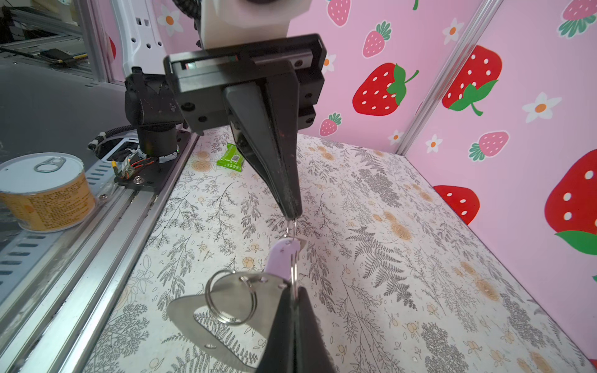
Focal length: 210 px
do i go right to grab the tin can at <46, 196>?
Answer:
No.
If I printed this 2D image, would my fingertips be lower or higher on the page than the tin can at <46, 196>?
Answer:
Lower.
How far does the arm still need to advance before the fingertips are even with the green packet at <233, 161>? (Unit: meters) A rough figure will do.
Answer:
0.37 meters.
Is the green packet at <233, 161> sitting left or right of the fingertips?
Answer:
Left.
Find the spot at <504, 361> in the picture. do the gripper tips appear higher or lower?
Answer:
Higher.
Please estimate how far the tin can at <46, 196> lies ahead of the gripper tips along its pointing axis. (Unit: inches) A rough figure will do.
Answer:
6 inches.
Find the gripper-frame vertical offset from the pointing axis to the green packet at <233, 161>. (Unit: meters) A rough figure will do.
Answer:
Down: 0.08 meters.
